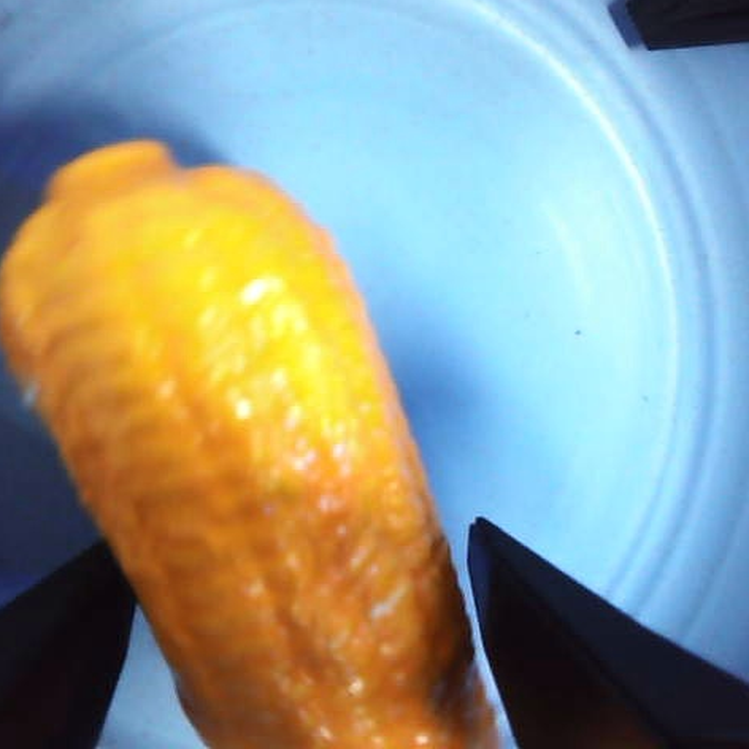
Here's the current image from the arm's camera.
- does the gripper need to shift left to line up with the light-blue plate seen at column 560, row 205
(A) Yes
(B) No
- B
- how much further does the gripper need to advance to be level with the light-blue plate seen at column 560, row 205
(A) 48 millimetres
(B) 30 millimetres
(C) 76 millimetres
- A
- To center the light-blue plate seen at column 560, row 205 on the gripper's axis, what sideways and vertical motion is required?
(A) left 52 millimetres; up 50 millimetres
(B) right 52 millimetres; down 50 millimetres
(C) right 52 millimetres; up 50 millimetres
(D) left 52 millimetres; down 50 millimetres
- C
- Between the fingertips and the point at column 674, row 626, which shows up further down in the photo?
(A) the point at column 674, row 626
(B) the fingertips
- A
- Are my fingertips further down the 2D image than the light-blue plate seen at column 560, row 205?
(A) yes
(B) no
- A
